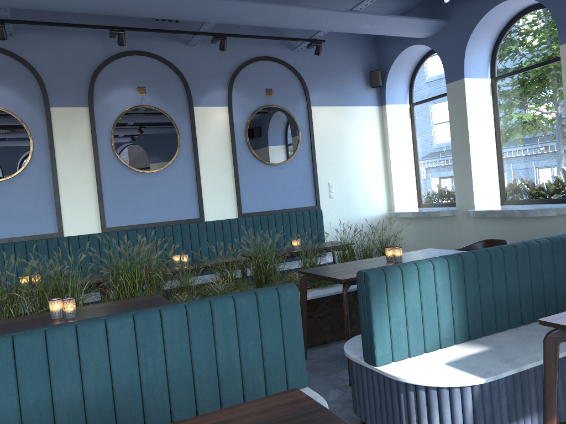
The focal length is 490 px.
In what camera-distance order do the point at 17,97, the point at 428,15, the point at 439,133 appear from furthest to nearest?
the point at 439,133, the point at 428,15, the point at 17,97

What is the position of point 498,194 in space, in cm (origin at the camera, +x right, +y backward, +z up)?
(287, -651, 24)

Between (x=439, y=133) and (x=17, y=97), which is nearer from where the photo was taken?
(x=17, y=97)

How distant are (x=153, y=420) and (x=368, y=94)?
6.57 meters

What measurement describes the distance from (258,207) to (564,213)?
3.73 m

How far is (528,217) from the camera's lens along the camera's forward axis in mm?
5622

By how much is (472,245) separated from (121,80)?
14.9ft

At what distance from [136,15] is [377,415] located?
4.44 meters

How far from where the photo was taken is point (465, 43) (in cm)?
619

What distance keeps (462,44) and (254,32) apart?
2.79 m

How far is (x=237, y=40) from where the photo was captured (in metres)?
6.78

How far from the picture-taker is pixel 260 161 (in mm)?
6897

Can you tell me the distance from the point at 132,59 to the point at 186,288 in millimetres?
3373

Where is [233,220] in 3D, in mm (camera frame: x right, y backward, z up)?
(-670, -6637, -109)

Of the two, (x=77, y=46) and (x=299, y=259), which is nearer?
(x=77, y=46)

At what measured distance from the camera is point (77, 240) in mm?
5788

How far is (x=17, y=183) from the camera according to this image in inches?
220

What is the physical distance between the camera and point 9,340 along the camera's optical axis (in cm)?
183

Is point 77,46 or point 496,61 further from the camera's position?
point 496,61

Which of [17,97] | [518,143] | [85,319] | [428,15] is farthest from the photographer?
[428,15]

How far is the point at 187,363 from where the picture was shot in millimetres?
2104

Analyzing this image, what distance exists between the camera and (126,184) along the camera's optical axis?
6110 millimetres

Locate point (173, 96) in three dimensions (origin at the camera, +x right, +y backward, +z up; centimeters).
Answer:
(-142, -638, 150)
